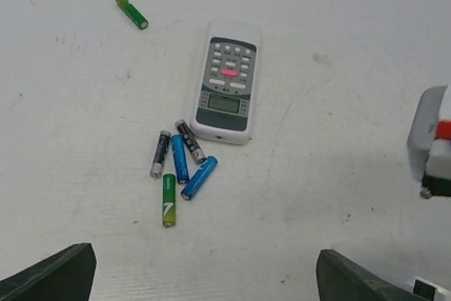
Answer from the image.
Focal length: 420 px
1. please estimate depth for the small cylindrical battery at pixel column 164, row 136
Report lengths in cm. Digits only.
35
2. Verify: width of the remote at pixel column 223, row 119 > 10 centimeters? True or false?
false
